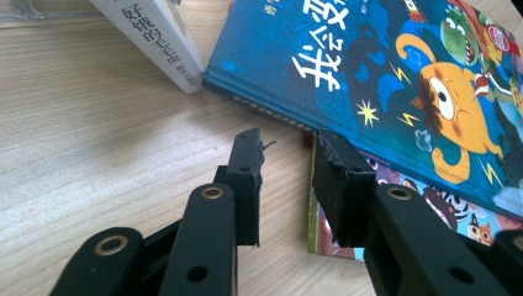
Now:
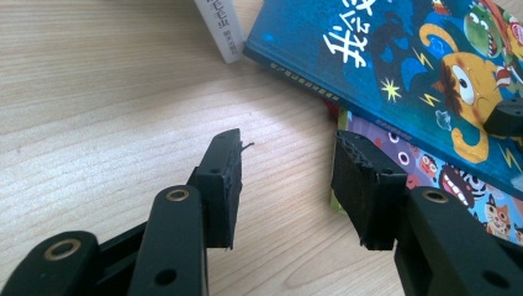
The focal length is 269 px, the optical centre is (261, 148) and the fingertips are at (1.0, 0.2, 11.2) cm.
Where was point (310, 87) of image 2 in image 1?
[279, 119]
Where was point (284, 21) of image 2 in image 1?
[247, 45]
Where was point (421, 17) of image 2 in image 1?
[397, 27]
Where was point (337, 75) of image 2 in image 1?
[308, 103]
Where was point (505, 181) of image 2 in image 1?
[487, 200]
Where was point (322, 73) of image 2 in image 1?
[292, 102]
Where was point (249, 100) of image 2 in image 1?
[215, 133]
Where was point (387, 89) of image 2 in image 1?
[364, 112]
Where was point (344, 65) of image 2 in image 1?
[316, 90]
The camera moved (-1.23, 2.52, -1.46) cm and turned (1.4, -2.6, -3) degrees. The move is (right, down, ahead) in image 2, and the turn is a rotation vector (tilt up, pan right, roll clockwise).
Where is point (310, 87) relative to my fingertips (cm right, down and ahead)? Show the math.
Same point in image 1: (279, 119)
Lens distortion: small
Without the rotation = (279, 119) rotated by (-1.4, 2.6, 3) degrees = (293, 127)
Parallax in y = 127 - 87 = 40 px
Pixels from centre = 127 - 148 = -21 px
Depth = (focal length * move down - pixels from centre * move ahead) / parallax = (269 * 2.52 - (-21) * (-1.46)) / 40 = (677.88 - 30.66) / 40 = 647.22 / 40 = 16.2 cm
Right of the camera = (x - centre x) * depth / focal length = (310 - 261) * 16.2 / 269 = 3.0 cm
Down from the camera = (y - centre y) * depth / focal length = (87 - 148) * 16.2 / 269 = -3.7 cm
Offset = (right, down, depth) - fingertips = (3.0, -3.7, 16.2) - (1.0, 0.2, 11.2) = (2.0, -3.9, 5.0) cm
If I closed now, would that point be between the fingertips? no
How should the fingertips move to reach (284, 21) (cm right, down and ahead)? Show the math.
Same point in image 1: (247, 45)
Lens distortion: small
Without the rotation = (247, 45) rotated by (-1.4, 2.6, 3) degrees = (264, 52)
Parallax in y = 52 - 21 = 31 px
Pixels from centre = 52 - 148 = -96 px
Depth = (focal length * move down - pixels from centre * move ahead) / parallax = (269 * 2.52 - (-96) * (-1.46)) / 31 = (677.88 - 140.16) / 31 = 537.72 / 31 = 17.3 cm
Right of the camera = (x - centre x) * depth / focal length = (284 - 261) * 17.3 / 269 = 1.5 cm
Down from the camera = (y - centre y) * depth / focal length = (21 - 148) * 17.3 / 269 = -8.2 cm
Offset = (right, down, depth) - fingertips = (1.5, -8.2, 17.3) - (1.0, 0.2, 11.2) = (0.5, -8.4, 6.1) cm
If I closed now, would that point be between the fingertips? no
